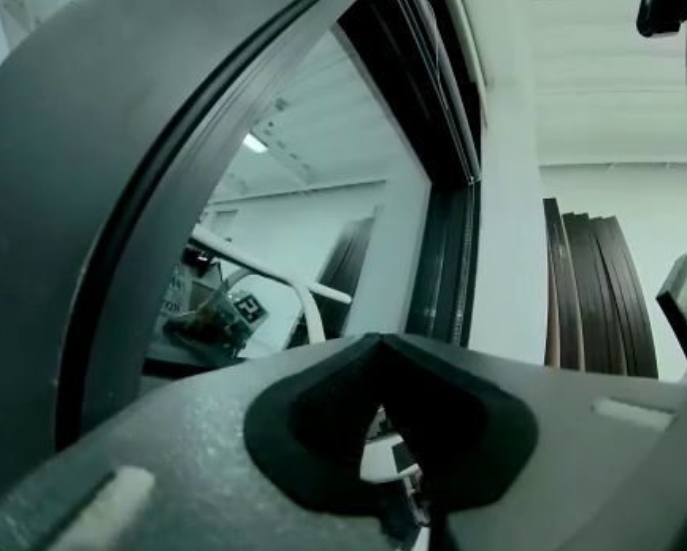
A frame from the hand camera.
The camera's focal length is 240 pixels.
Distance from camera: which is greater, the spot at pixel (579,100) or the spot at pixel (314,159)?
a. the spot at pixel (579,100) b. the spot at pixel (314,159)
b
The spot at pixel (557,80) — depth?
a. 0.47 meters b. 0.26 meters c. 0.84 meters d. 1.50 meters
c
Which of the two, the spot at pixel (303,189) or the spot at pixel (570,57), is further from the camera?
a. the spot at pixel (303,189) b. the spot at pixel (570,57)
a
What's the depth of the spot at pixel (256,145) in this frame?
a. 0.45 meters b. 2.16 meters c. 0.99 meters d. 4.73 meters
b
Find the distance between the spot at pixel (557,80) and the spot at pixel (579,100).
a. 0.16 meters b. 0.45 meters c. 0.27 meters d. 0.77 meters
c
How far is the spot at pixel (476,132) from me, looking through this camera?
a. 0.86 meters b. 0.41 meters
a
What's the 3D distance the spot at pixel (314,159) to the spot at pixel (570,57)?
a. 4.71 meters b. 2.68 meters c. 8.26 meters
b
